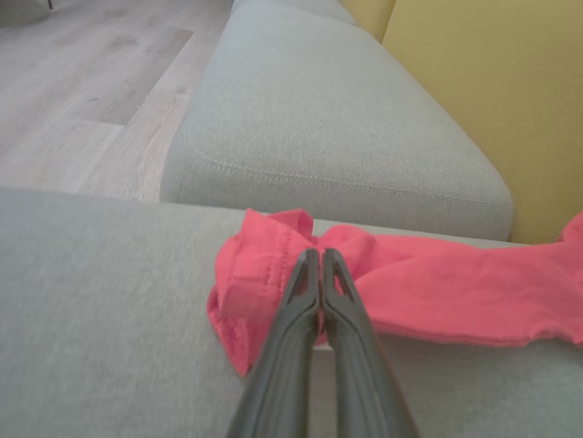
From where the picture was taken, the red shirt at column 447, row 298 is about 6.3 inches away.
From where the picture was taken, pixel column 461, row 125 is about 26.4 inches away.
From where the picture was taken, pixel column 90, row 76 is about 47.1 inches away.
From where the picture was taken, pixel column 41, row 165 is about 31.6 inches away.
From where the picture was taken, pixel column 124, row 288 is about 7.4 inches away.
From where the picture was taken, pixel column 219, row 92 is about 19.0 inches away.
